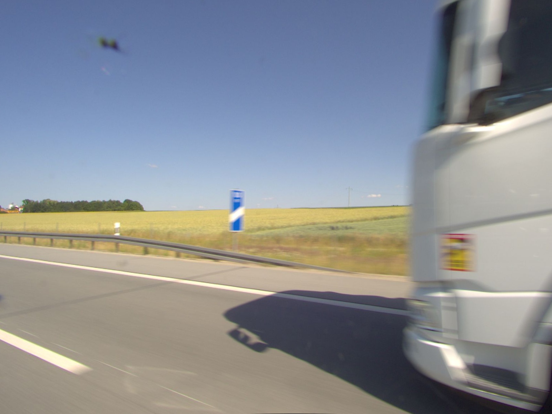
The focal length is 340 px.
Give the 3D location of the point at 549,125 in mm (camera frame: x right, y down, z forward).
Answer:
(1700, -489, 2033)

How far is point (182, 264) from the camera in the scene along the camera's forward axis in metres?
11.0

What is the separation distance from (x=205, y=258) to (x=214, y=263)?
2.19 metres

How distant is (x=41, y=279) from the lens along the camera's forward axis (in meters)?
8.44

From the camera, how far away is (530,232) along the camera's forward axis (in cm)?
212

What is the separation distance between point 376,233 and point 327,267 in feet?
55.2

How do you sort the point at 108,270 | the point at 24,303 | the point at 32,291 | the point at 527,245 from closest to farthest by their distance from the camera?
the point at 527,245
the point at 24,303
the point at 32,291
the point at 108,270

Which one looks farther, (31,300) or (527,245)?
(31,300)

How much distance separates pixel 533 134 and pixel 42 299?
25.0 ft

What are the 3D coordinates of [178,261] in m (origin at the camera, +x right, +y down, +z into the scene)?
(-3.34, 1.80, 11.81)

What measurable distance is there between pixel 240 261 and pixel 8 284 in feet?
19.2

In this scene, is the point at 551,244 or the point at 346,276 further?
the point at 346,276

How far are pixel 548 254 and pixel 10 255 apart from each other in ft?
56.5

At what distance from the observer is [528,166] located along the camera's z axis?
2120 mm

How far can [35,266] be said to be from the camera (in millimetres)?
10885

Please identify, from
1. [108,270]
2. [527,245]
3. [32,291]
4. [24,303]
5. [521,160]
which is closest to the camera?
[521,160]

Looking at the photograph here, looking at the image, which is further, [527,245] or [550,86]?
[527,245]

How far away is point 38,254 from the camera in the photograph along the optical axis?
48.0 ft

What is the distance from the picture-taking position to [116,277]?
8.69 metres

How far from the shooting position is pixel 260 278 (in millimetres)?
8319

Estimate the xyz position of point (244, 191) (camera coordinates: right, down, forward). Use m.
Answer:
(-1.20, -0.56, 12.93)

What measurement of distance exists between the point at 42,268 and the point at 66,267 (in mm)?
697

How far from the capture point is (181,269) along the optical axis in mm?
9925
